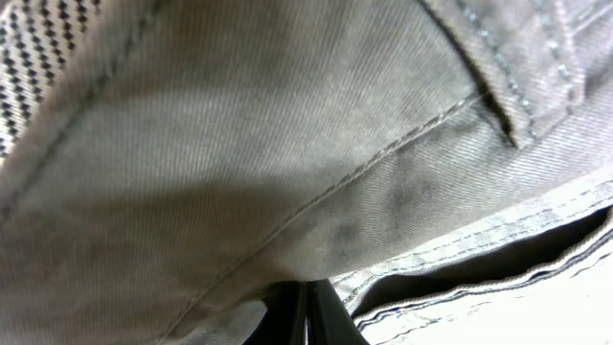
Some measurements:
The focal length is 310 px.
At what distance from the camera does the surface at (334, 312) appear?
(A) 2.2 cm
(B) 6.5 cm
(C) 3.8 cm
(B) 6.5 cm
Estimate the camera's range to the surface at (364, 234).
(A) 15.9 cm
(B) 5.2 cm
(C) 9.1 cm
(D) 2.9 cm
(C) 9.1 cm
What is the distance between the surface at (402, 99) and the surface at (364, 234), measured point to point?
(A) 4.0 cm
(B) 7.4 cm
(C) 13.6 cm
(A) 4.0 cm
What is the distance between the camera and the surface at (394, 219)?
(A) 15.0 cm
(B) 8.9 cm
(B) 8.9 cm
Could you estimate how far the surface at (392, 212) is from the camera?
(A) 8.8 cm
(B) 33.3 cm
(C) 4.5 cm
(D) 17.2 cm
(A) 8.8 cm
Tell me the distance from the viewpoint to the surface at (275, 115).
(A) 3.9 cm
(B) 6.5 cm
(B) 6.5 cm
